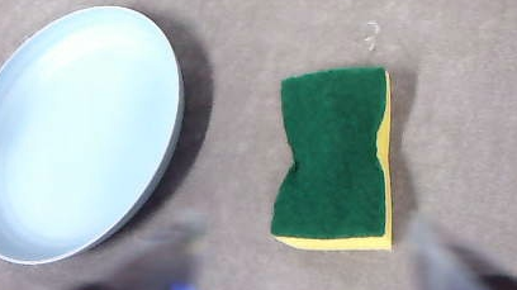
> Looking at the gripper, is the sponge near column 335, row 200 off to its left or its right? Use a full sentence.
To reach the sponge near column 335, row 200, the hand has to go right.
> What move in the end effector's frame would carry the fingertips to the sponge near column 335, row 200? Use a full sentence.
It's 0.6 inches to the right, 3.2 inches down and 6.6 inches forward in the gripper's frame.
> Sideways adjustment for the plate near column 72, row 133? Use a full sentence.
Lining my fingers up with the plate near column 72, row 133 takes a sideways move of 7.1 inches to the left.
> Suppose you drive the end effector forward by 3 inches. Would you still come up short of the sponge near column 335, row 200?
yes
